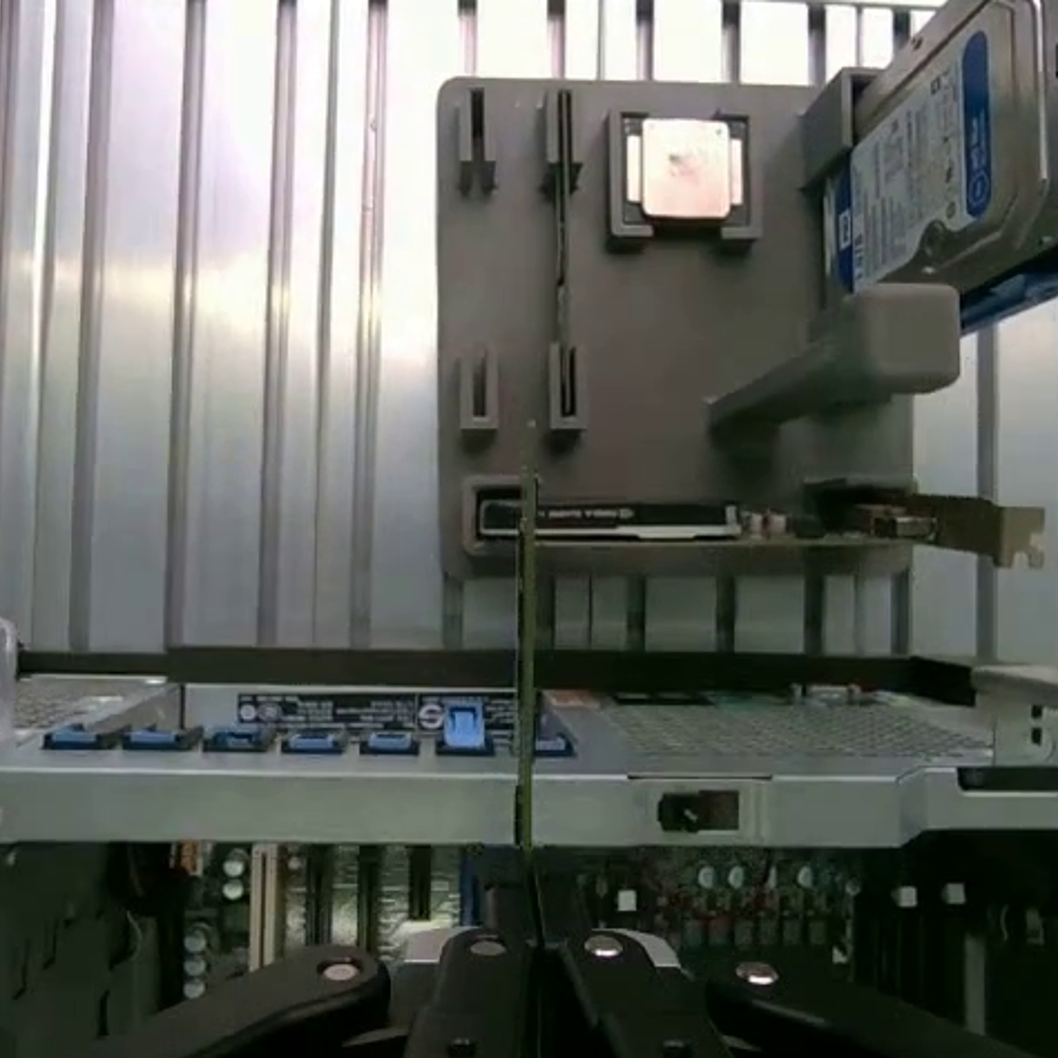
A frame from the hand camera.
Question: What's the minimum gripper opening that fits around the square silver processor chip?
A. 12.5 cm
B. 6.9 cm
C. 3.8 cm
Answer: C

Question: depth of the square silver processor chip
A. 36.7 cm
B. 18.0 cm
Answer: A

